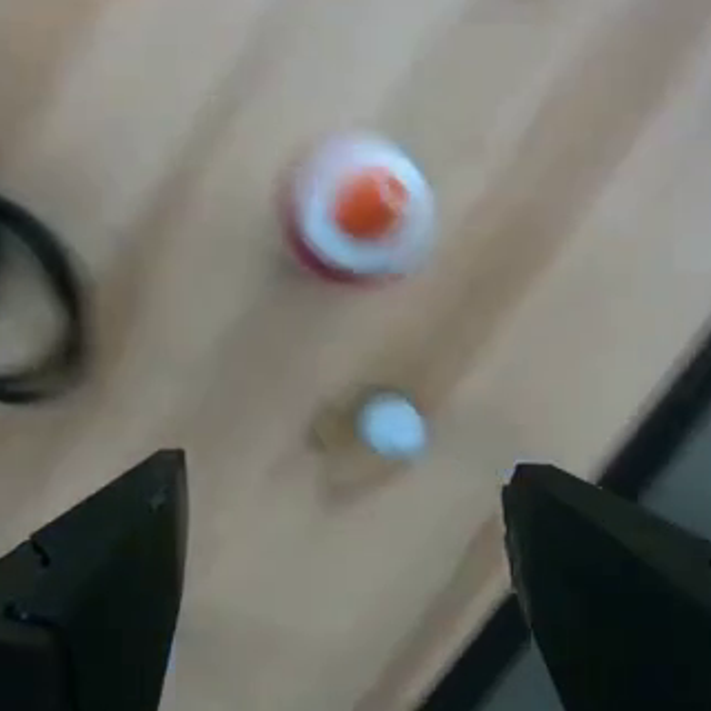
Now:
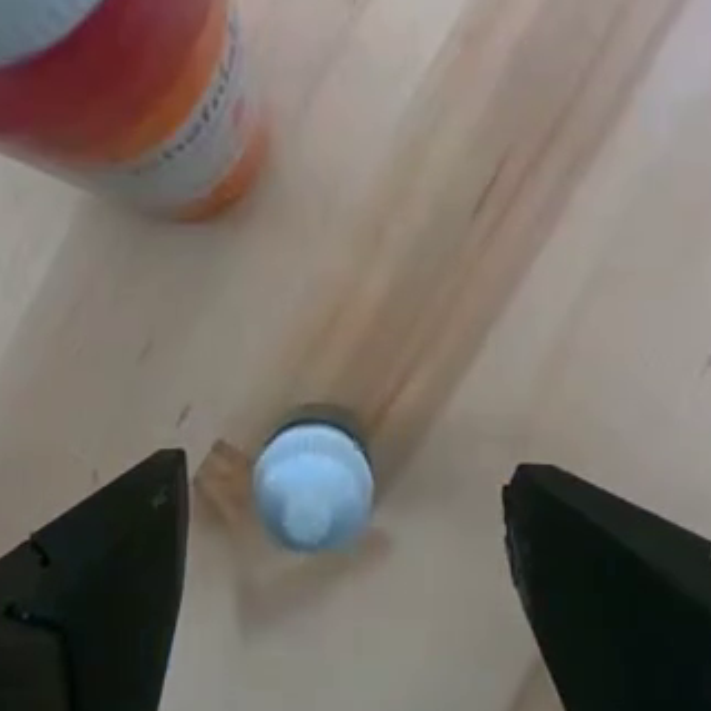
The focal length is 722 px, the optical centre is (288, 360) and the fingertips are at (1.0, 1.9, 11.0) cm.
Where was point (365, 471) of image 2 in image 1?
[419, 421]
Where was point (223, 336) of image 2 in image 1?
[337, 345]
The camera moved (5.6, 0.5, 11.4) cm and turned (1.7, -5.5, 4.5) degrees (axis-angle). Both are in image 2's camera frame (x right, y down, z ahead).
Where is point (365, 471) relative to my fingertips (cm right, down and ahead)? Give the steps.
Same point in image 1: (419, 421)
Lens distortion: small
Corrected for the turn = (419, 421) rotated by (-1.7, 5.5, -4.5) degrees = (498, 431)
Parallax in x = 498 - 365 = 133 px
Pixels from centre = 498 - 288 = 210 px
Depth = (focal length · move right - pixels from centre · move ahead) / parallax = (722 · 5.6 - 210 · 11.4) / 133 = (4043.2 - 2394) / 133 = 1649.2 / 133 = 12.4 cm
Right of the camera = (x - centre x) · depth / focal length = (365 - 288) · 12.4 / 722 = 1.3 cm
Down from the camera = (y - centre y) · depth / focal length = (471 - 360) · 12.4 / 722 = 1.9 cm
From the fingertips = (right, down, depth) - fingertips = (1.3, 1.9, 12.4) - (1.0, 1.9, 11.0) = (0.3, 0.0, 1.4) cm
Between the fingers? maybe
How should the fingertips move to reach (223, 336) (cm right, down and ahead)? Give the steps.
Same point in image 1: (337, 345)
Lens distortion: small
Corrected for the turn = (337, 345) rotated by (-1.7, 5.5, -4.5) degrees = (407, 360)
Parallax in x = 407 - 223 = 184 px
Pixels from centre = 407 - 288 = 119 px
Depth = (focal length · move right - pixels from centre · move ahead) / parallax = (722 · 5.6 - 119 · 11.4) / 184 = (4043.2 - 1356.6) / 184 = 2686.6 / 184 = 14.6 cm
Right of the camera = (x - centre x) · depth / focal length = (223 - 288) · 14.6 / 722 = -1.3 cm
Down from the camera = (y - centre y) · depth / focal length = (336 - 360) · 14.6 / 722 = -0.5 cm
From the fingertips = (right, down, depth) - fingertips = (-1.3, -0.5, 14.6) - (1.0, 1.9, 11.0) = (-2.3, -2.4, 3.6) cm
Between the fingers? no
